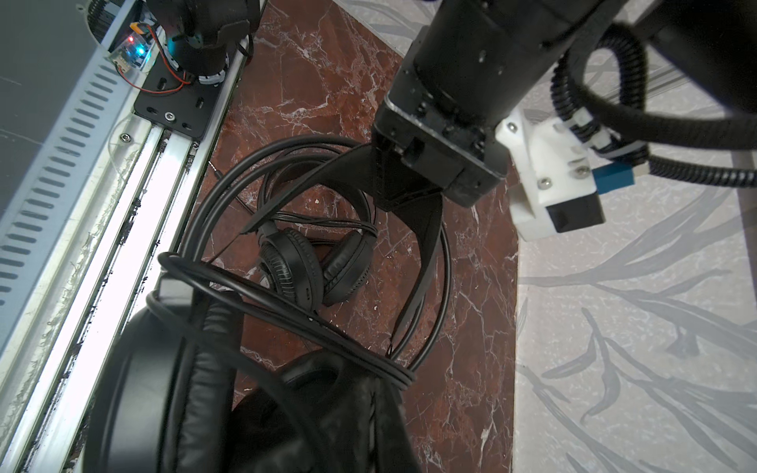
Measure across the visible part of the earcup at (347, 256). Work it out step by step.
Physical span ≈ 9.0 cm
Edges: (336, 302), (354, 230)
Span in the image = √((354 − 336)² + (302 − 230)²) = 74 px
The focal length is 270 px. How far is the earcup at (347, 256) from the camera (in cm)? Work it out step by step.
Distance = focal length × physical span / span in the image = 270 × 9.0 / 74 = 32.8 cm
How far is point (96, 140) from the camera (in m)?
0.287
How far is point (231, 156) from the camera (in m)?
0.359
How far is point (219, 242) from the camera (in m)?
0.339
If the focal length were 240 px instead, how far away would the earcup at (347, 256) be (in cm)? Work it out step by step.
Distance = focal length × physical span / span in the image = 240 × 9.0 / 74 = 29.2 cm
